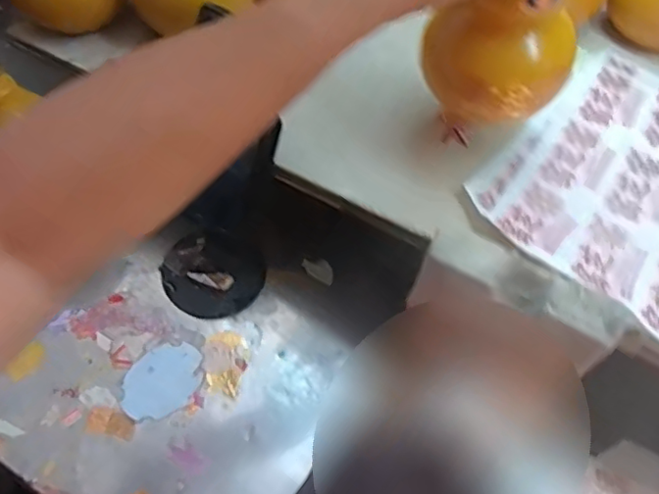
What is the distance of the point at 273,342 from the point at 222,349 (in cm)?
4.3

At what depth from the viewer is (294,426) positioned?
18.23 inches

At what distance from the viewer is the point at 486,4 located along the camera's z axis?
1.242 feet

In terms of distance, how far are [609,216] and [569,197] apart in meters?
0.03

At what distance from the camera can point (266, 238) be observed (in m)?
0.56

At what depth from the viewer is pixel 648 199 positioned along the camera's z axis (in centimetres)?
44.6

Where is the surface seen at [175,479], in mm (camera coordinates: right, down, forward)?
(-114, 172, 439)

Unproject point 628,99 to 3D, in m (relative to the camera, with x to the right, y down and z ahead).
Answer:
(0.254, -0.126, 0.504)

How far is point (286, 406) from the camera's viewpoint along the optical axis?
47.3 centimetres

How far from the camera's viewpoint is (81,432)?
452 millimetres

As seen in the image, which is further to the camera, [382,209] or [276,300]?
[276,300]

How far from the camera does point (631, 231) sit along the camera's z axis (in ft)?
1.41

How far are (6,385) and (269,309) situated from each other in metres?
0.21

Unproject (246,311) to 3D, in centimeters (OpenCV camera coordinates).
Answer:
(-7.3, 5.7, 52.4)

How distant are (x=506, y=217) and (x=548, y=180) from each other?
0.201ft

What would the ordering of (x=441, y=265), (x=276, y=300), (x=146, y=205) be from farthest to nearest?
(x=276, y=300), (x=441, y=265), (x=146, y=205)

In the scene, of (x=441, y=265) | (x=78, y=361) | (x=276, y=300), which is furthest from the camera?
(x=276, y=300)

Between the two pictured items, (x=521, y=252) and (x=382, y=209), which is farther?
(x=382, y=209)

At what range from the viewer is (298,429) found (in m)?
0.46

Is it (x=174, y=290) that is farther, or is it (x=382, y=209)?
(x=174, y=290)

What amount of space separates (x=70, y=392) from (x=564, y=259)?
0.38m

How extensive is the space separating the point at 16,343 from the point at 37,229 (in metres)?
0.06

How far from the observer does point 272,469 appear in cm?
44.4
